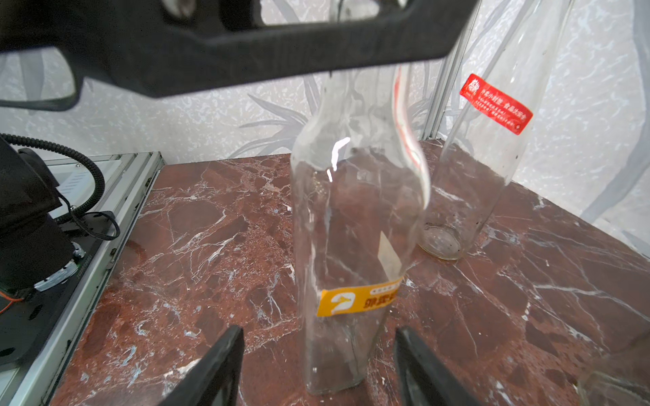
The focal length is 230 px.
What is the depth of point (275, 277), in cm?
27.7
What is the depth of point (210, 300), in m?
0.25
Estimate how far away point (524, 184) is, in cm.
48.5
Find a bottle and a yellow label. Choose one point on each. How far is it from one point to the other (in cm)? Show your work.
Bottle: pixel (486, 141), depth ≈ 22.5 cm
Yellow label: pixel (344, 300), depth ≈ 10.6 cm
Offset across the image ≈ 18.4 cm
Depth offset = 22.5 - 10.6 = 11.9 cm
Total distance = √(offset across the image² + depth offset²) = √(18.4² + 11.9²) = 21.9 cm
